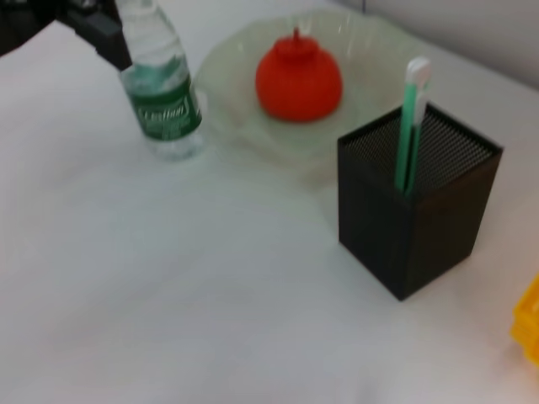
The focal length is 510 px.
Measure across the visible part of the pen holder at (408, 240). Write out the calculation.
Physical size ≈ 12.3 cm
Opposite edges: (350, 251), (471, 130)
Apparent size = √((471 - 350)² + (251 - 130)²) = 171 px
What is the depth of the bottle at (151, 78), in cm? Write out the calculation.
Physical size ≈ 5.6 cm
Opposite edges: (124, 86), (188, 69)
Apparent size = √((188 - 124)² + (86 - 69)²) = 66 px
Distance from the camera = focal length · physical size / apparent size = 510 · 5.6 / 66 = 43.3 cm
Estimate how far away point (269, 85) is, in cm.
49.3
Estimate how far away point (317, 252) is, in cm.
39.7
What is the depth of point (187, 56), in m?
0.623
